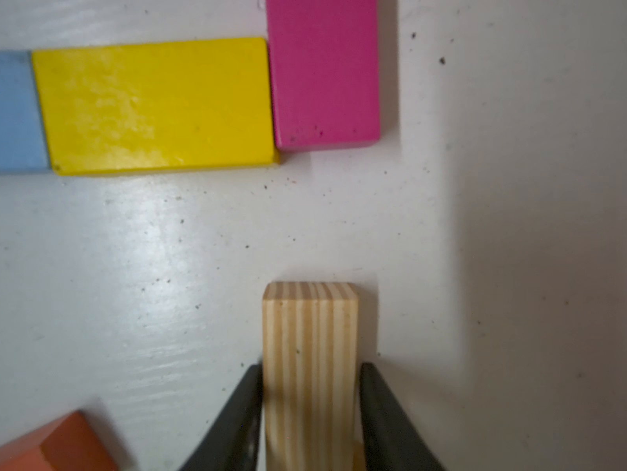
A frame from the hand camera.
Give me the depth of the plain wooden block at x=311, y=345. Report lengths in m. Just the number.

0.080

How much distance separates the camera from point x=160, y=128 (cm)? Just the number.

7.2

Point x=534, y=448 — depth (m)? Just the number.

0.113

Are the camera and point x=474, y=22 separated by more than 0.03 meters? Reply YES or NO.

YES

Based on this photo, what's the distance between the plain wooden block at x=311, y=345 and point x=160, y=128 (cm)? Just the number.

7.3

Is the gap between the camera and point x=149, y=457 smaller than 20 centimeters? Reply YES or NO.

YES

